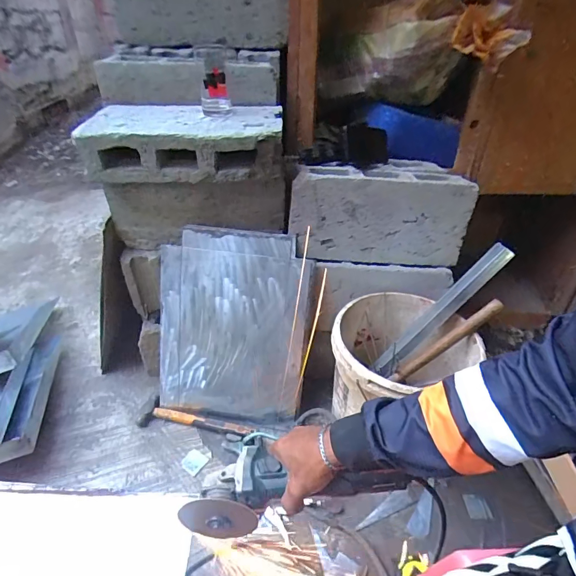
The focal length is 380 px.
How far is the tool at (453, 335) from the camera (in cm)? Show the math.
Edge pixels: (392, 381), (501, 302)
Real span parallel to the image plane ≈ 27.7 cm
Span in pixels = √((501 − 392)² + (381 − 302)²) = 135 px
Distance = focal length × real span ÷ span in pixels = 380 × 27.7 ÷ 135 = 78.0 cm
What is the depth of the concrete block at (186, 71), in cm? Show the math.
Edge pixels: (95, 75), (279, 75)
Real span parallel to the image plane ≈ 41.3 cm
Span in pixels = 279 − 95 = 184 px
Distance = focal length × real span ÷ span in pixels = 380 × 41.3 ÷ 184 = 85.3 cm
